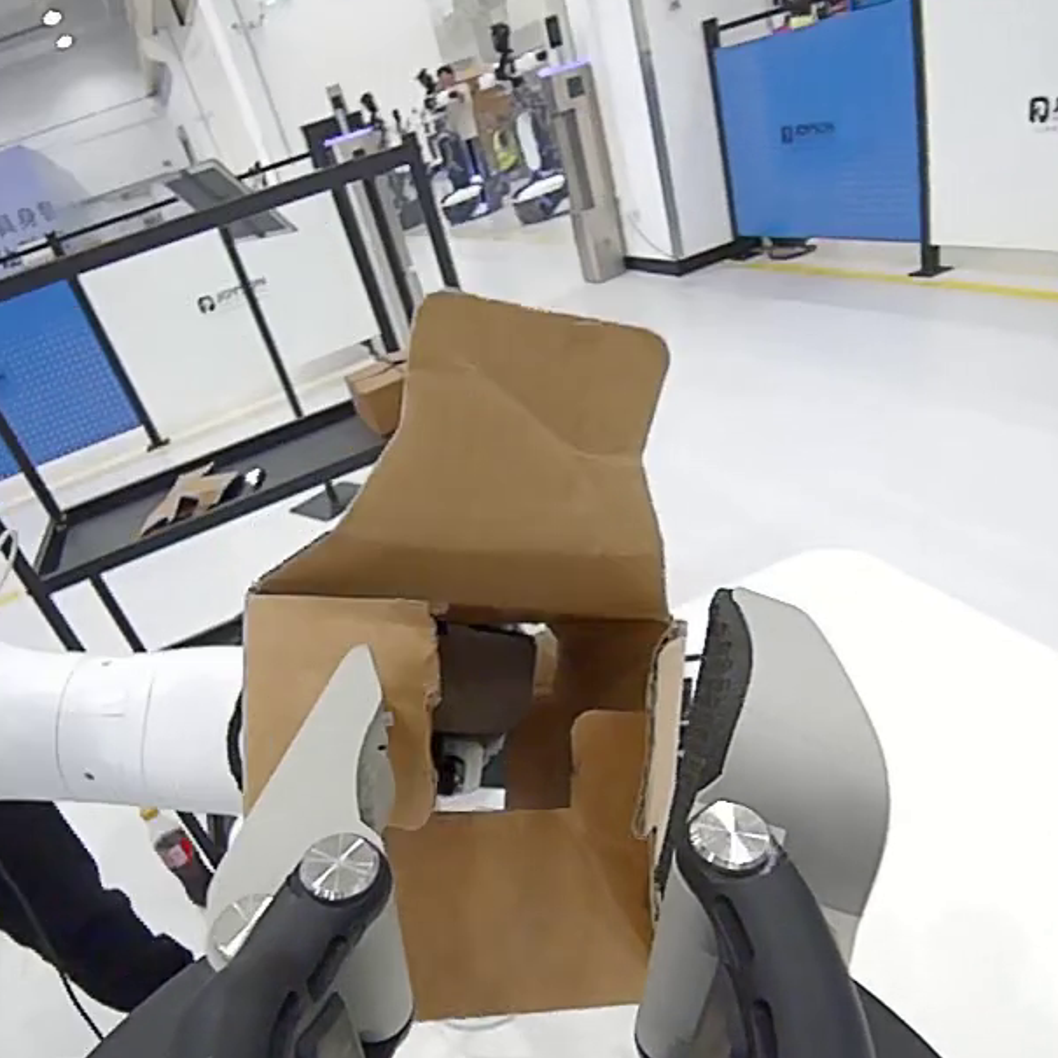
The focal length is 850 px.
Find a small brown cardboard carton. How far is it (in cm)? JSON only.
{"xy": [508, 506], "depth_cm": 15.5}
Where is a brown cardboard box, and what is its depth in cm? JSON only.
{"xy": [375, 390], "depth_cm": 142.3}
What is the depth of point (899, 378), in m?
2.661
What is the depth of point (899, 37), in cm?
302.3
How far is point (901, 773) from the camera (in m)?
0.534
